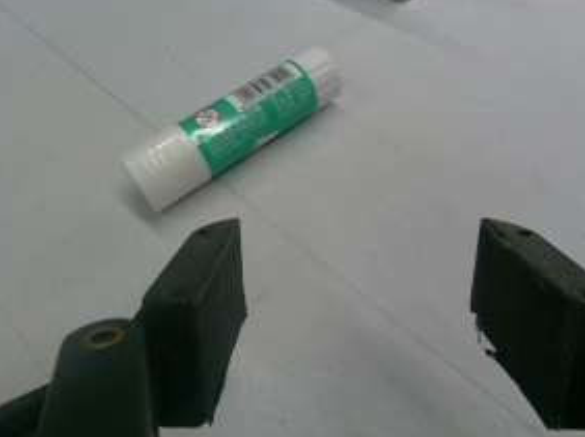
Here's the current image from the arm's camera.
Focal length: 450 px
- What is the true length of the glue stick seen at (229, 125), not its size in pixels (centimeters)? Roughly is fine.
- about 10 centimeters
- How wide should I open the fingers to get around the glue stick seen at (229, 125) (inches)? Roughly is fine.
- about 1 inch
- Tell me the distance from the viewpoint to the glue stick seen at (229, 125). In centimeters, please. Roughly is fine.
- about 18 centimeters
